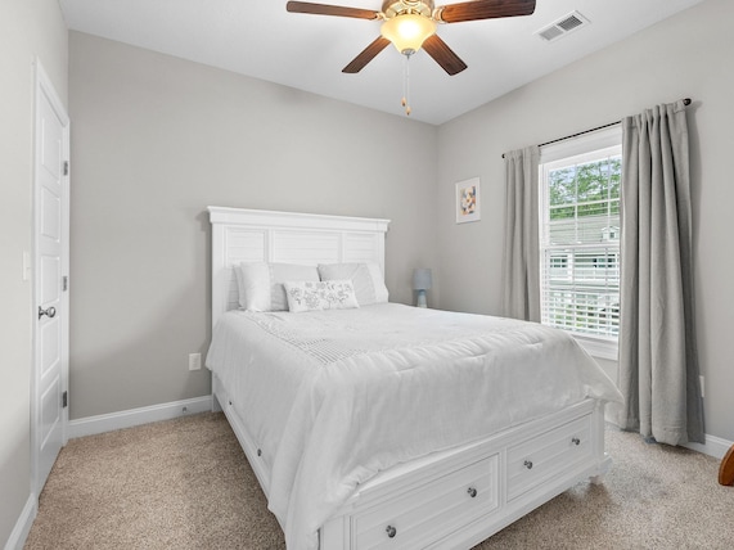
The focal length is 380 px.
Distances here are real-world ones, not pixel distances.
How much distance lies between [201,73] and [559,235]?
3177 millimetres

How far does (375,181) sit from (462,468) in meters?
2.99

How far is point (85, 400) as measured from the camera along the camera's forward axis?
2.63m

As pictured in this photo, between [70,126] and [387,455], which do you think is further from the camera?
[70,126]

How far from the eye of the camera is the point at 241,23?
2.52 metres

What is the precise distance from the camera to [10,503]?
147 centimetres

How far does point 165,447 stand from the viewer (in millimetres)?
2395

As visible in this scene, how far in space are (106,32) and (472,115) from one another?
10.1 ft

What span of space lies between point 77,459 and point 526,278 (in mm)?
3381

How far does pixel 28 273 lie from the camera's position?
1.70 meters

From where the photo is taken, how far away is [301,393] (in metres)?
1.29

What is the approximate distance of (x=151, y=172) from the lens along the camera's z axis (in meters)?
2.83

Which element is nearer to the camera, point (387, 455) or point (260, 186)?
point (387, 455)

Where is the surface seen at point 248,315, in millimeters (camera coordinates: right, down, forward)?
(-790, 272, 2561)

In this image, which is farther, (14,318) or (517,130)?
(517,130)

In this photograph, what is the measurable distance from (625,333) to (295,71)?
316 centimetres

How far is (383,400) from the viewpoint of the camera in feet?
4.21

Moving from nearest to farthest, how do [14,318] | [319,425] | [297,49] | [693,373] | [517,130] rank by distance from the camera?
[319,425]
[14,318]
[693,373]
[297,49]
[517,130]

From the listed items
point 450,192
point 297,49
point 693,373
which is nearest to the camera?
point 693,373

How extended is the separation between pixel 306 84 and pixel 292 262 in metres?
1.56

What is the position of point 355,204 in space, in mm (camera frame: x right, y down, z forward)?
(-109, -694, 3743)

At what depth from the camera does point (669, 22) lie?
2364mm

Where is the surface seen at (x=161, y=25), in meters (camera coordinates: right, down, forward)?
(-1.37, -1.67, 2.56)
